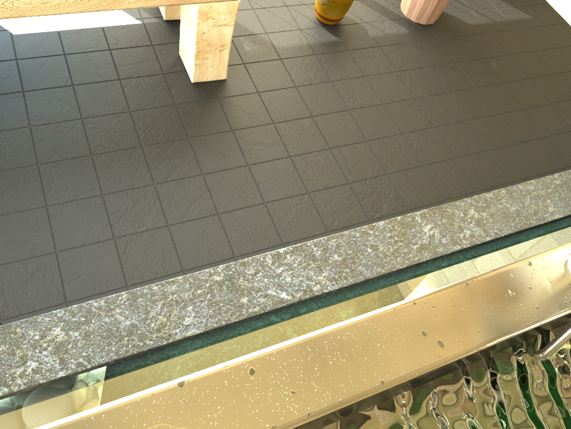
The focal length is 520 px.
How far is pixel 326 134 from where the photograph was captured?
73.0 inches

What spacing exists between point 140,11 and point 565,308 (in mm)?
1852

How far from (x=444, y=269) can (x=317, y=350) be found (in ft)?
3.61

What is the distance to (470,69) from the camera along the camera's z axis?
2.23m

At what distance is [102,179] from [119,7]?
0.51m

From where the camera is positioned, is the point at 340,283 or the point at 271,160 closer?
the point at 340,283

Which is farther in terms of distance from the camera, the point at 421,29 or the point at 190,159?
the point at 421,29

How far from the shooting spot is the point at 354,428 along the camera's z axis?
27.4 inches

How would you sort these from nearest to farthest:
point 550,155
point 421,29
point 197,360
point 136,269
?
point 197,360 < point 136,269 < point 550,155 < point 421,29

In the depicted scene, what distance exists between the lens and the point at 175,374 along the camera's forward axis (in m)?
1.29

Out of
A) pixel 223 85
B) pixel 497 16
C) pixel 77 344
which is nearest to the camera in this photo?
pixel 77 344

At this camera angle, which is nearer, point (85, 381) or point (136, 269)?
point (85, 381)

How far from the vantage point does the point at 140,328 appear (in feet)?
4.16

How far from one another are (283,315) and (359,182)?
57 centimetres

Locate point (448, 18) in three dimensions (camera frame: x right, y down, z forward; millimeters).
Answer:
(765, -919, 2413)

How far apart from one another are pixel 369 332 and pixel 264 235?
94 cm

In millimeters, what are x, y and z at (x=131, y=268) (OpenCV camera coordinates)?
(-427, 149, 1432)

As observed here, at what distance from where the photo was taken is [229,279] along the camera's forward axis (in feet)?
4.55

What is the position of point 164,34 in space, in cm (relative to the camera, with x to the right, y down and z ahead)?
(-46, -69, 197)

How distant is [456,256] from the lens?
1.66 meters

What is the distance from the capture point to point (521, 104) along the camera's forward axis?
217 cm

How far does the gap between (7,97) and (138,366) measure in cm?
100

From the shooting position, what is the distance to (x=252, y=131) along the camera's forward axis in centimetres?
179
